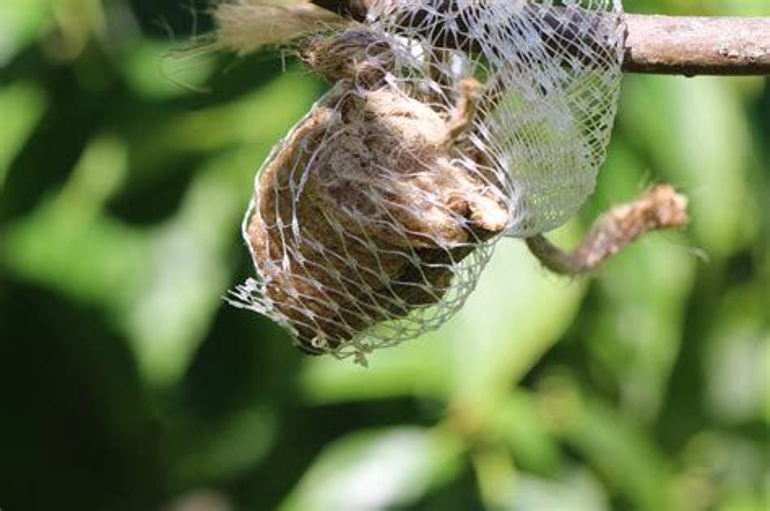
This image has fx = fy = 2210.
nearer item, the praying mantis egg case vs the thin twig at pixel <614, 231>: the praying mantis egg case
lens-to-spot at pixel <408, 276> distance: 8.5 in
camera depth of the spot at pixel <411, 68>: 8.5 in
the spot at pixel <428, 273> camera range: 8.5 in
